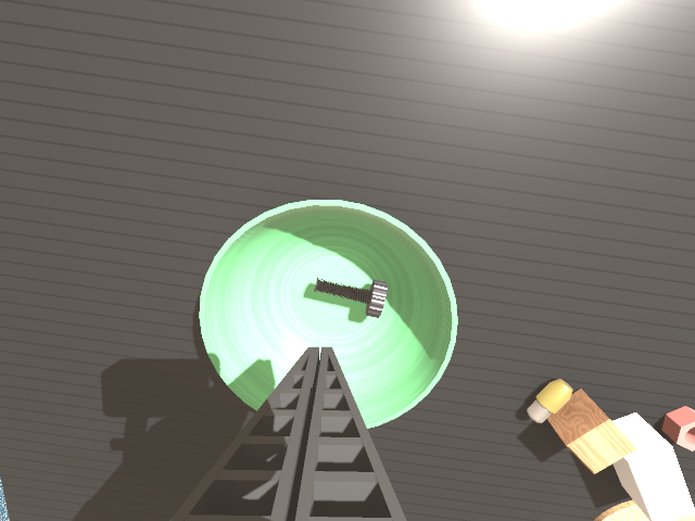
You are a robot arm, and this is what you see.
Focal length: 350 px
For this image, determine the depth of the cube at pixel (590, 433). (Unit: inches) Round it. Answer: 9
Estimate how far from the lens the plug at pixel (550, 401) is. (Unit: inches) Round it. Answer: 10
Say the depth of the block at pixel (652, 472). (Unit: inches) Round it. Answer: 9
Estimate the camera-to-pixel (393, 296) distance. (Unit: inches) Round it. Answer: 9
